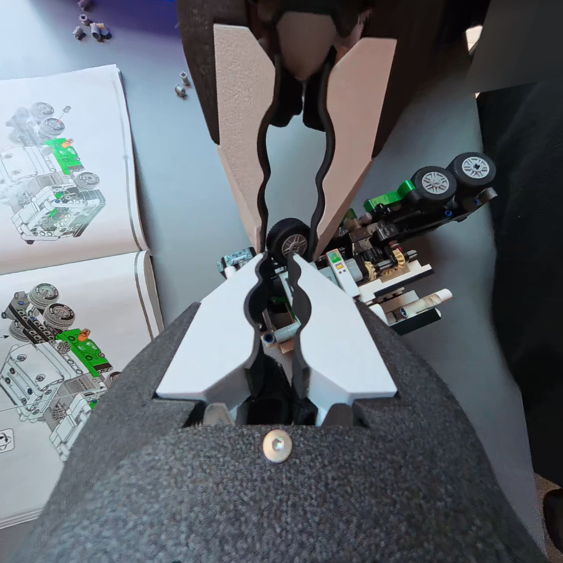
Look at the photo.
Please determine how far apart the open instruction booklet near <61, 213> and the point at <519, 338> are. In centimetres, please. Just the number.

42

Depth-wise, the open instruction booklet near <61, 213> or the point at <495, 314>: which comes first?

open instruction booklet near <61, 213>

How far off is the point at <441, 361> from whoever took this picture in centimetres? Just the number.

23

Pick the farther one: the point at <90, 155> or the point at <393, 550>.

point at <90, 155>

